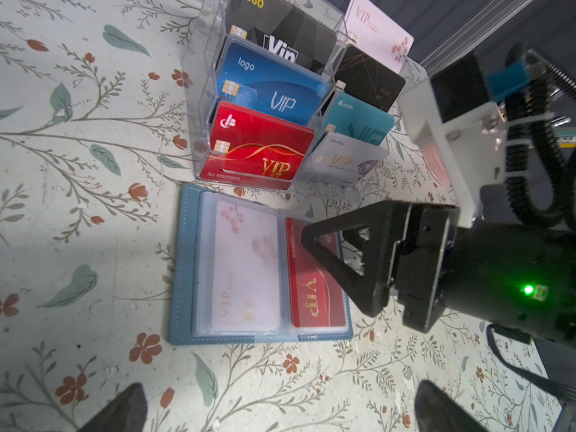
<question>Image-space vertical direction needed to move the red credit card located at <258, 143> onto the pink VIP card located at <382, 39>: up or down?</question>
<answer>Up.</answer>
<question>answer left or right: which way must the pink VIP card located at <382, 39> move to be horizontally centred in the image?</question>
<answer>Left.</answer>
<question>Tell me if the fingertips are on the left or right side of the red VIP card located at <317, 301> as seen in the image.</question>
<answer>Left.</answer>
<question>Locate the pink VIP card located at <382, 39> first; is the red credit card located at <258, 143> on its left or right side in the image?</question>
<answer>Left.</answer>
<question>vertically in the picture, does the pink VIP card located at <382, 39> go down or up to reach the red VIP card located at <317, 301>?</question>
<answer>Down.</answer>
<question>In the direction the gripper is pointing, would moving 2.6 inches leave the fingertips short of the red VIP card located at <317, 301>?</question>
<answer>Yes.</answer>
